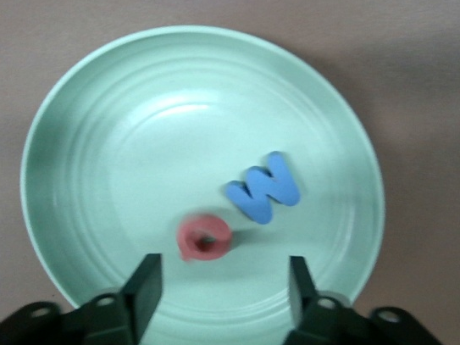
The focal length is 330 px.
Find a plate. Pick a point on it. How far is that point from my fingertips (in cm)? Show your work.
Where the fingertips would meet: at (225, 280), depth ≈ 16.4 cm
Plate: at (99, 136), depth ≈ 19.6 cm
Forward = object depth - fingertip depth = 19.6 - 16.4 = 3.2 cm
Right of the fingertips ≈ -7.7 cm
Down from the fingertips ≈ -7.4 cm
Distance = sqrt(forward^2 + right^2 + down^2) = sqrt(3.2^2 + (-7.7)^2 + (-7.4)^2) = 11.1 cm
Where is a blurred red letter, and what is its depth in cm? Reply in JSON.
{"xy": [205, 239], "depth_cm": 20.2}
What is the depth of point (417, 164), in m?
0.187
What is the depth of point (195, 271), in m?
0.214
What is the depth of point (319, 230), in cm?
19.5
